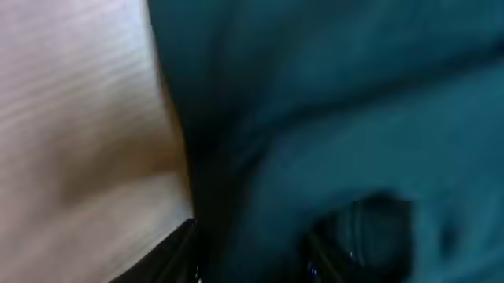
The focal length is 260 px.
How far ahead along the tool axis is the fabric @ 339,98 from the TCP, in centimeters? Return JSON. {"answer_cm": 6.5}
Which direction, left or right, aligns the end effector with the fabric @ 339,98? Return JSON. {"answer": "right"}
